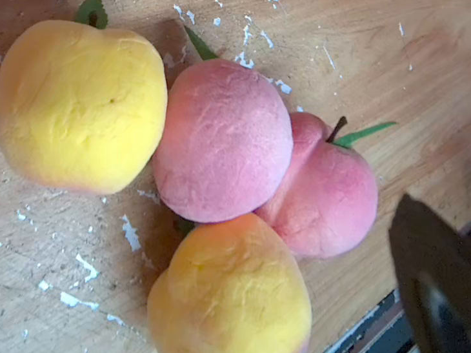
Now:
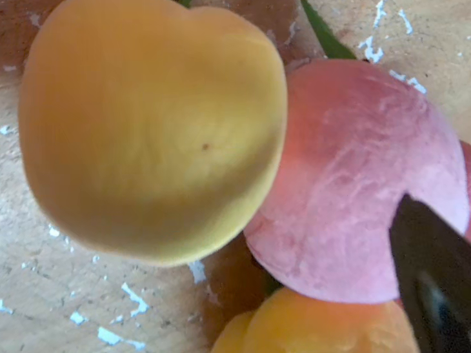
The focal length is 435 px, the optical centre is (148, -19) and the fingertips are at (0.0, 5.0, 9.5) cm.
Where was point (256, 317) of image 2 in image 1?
[174, 252]
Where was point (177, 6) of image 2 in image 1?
[90, 27]
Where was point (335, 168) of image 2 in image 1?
[202, 120]
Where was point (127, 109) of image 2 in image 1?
[63, 85]
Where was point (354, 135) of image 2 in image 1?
[211, 98]
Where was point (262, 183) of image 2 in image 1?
[152, 127]
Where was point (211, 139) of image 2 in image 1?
[115, 96]
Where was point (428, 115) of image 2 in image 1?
[258, 82]
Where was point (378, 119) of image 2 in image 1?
[226, 87]
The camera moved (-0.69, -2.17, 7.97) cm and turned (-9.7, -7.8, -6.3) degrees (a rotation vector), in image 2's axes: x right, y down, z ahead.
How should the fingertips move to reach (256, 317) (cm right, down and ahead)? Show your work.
In image 1: (174, 252)
Lens distortion: small
Without the rotation = (174, 252) rotated by (9.7, 7.8, 6.3) degrees = (205, 166)
Disparity in y = 166 - 317 = -151 px
Pixels from centre = 166 - (-19) = 185 px
Depth = (focal length × move down - pixels from centre × move ahead) / disparity = (435 × (-2.17) - 185 × 7.97) / (-151) = (-943.95 - 1474.45) / (-151) = -2418.4 / (-151) = 16.0 cm
Right of the camera ≈ 4.0 cm
Down from the camera ≈ 11.6 cm
From the fingertips = (right, down, depth) - fingertips = (4.0, 11.6, 16.0) - (0.0, 5.0, 9.5) = (4.0, 6.6, 6.5) cm
If I closed now, would that point be between the fingertips? no
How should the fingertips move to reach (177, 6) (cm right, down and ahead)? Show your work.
In image 1: (90, 27)
Lens distortion: small, but non-square pixels can throw off triangulation
Depth by eye ≈ 11.4 cm
Right of the camera = (x - centre x) × depth / focal length = (177 - 148) × 11.4 / 435 = 0.8 cm
Down from the camera = (y - centre y) × depth / focal length = (6 - (-19)) × 11.4 / 435 = 0.7 cm
From the fingertips = (right, down, depth) - fingertips = (0.8, 0.7, 11.4) - (0.0, 5.0, 9.5) = (0.8, -4.3, 1.9) cm
If I closed now, would that point be between the fingertips? no
